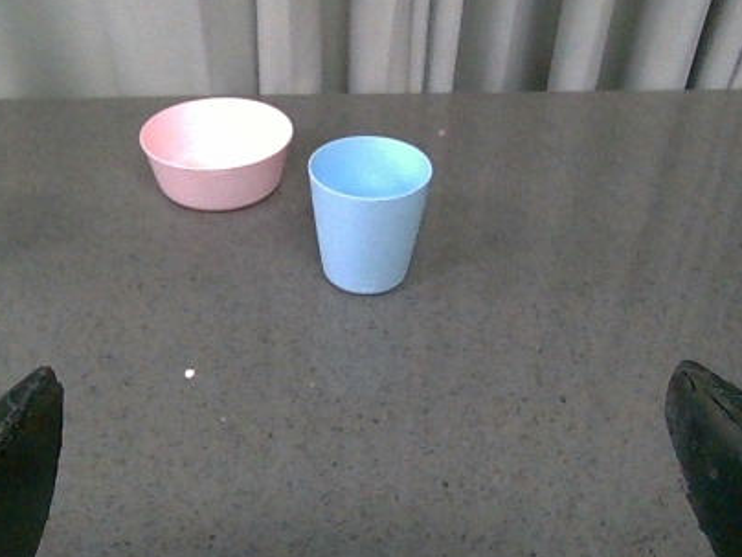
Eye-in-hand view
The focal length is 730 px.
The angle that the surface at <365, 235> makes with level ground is 81 deg.
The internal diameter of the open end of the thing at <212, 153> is 0.117 m.
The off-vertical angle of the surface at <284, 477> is 90 deg.
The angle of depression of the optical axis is 38 deg.
